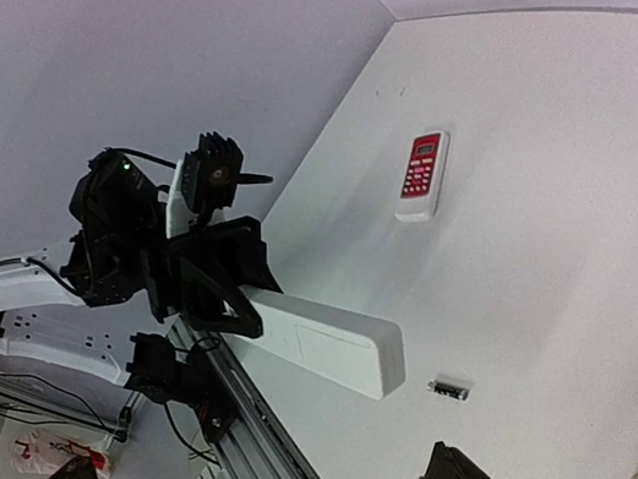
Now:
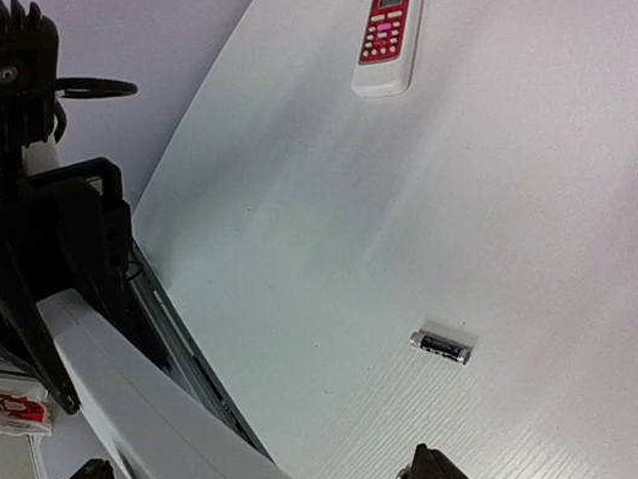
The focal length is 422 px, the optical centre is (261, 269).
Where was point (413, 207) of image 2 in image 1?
[432, 299]
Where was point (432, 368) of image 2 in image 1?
[441, 405]
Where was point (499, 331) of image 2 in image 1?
[486, 377]
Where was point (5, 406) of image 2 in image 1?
[72, 450]
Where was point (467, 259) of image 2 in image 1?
[466, 331]
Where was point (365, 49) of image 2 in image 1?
[405, 186]
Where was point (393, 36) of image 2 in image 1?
[425, 177]
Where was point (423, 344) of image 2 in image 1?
[436, 389]
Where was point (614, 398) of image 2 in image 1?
[564, 415]
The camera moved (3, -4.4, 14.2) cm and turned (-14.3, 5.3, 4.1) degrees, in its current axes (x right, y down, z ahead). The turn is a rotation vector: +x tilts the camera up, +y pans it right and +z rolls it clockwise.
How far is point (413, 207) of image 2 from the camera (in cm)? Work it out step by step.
Match in image 1: (432, 299)
Lens distortion: too large to triangulate
Depth ≈ 30.0 cm
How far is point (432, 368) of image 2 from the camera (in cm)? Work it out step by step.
Match in image 1: (441, 405)
Lens distortion: too large to triangulate
Depth ≈ 26.3 cm
